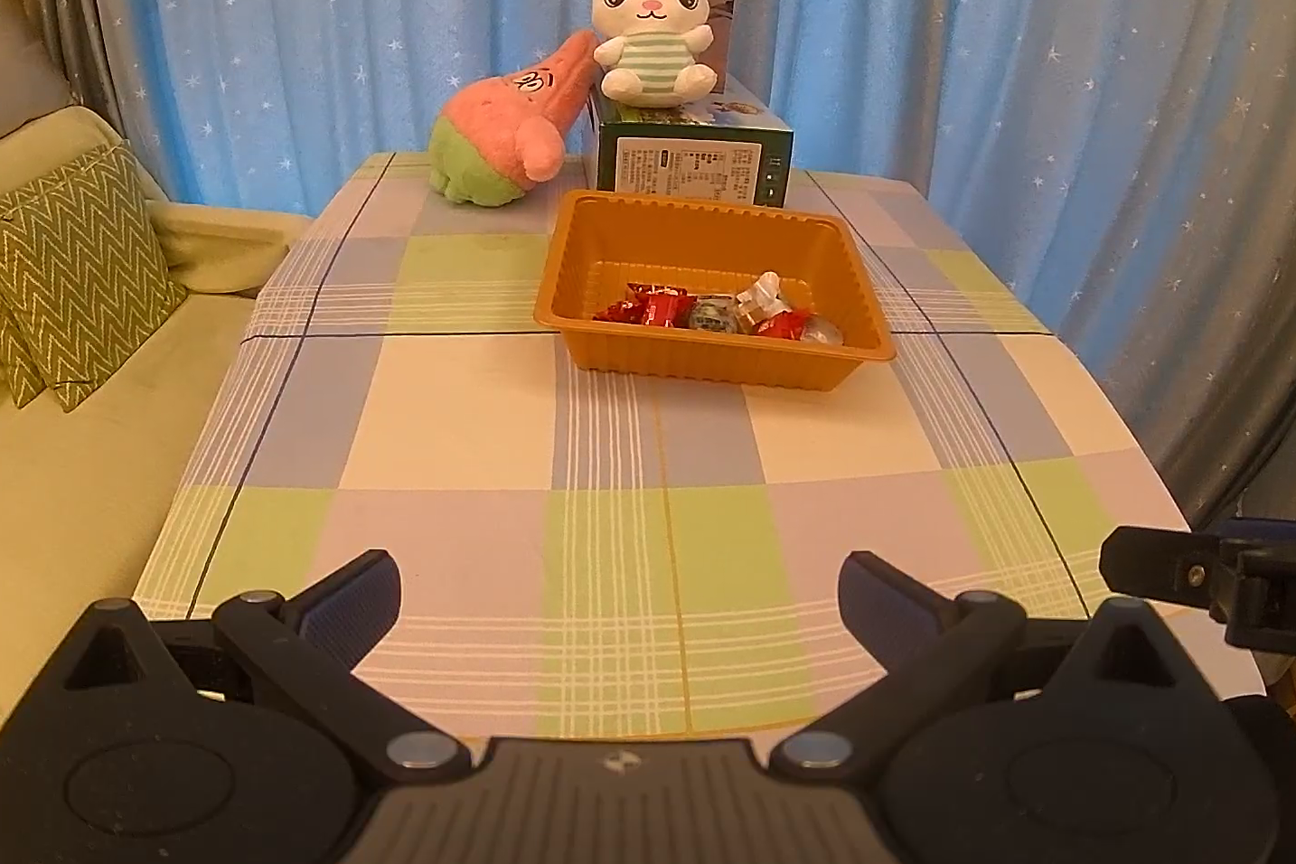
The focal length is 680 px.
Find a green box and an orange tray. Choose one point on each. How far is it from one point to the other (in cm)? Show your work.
Green box: at (720, 145), depth ~ 65.4 cm
Orange tray: at (610, 239), depth ~ 63.6 cm
Offset across the image ~ 15.4 cm
Depth offset = 65.4 - 63.6 = 1.8 cm
Total distance = sqrt(offset across the image**2 + depth offset**2) = sqrt(15.4**2 + 1.8**2) = 15.5 cm
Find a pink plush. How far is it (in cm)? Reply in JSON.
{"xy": [500, 133], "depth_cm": 68.2}
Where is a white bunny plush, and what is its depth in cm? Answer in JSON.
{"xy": [650, 14], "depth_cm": 60.2}
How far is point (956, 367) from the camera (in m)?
0.570
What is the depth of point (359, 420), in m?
0.475
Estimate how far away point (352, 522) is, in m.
0.406
